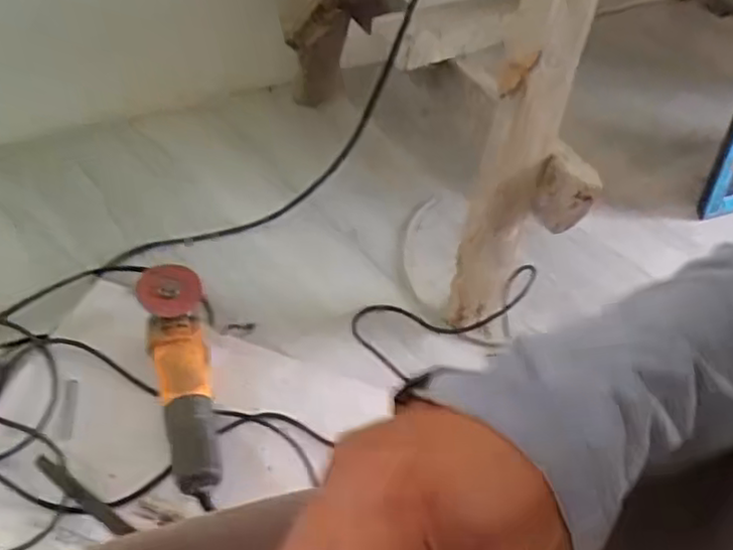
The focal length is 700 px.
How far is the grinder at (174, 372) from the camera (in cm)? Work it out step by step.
Edge pixels: (170, 264), (205, 510)
Actual size ~ 29.8 cm
Size in the image = sqrt((205 - 170)**2 + (510 - 264)**2) = 248 px
Distance from the camera = focal length * actual size / size in the image = 700 * 29.8 / 248 = 84.1 cm
